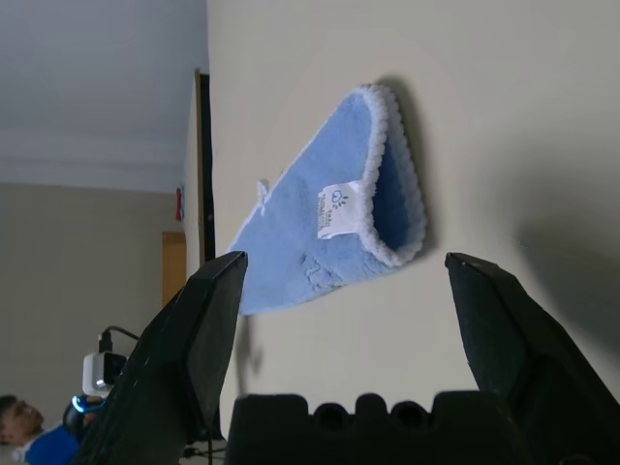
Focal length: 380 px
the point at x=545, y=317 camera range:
0.082 meters
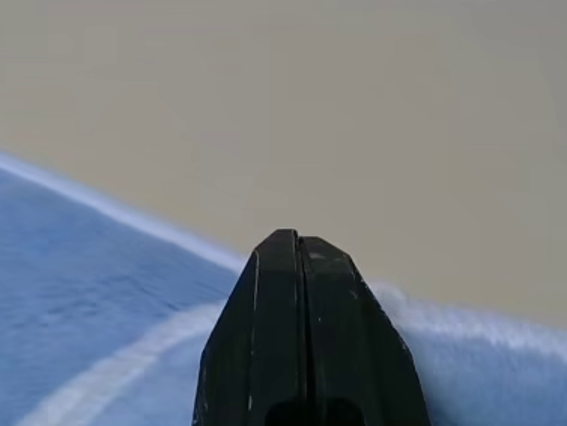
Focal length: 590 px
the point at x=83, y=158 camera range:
0.219 meters
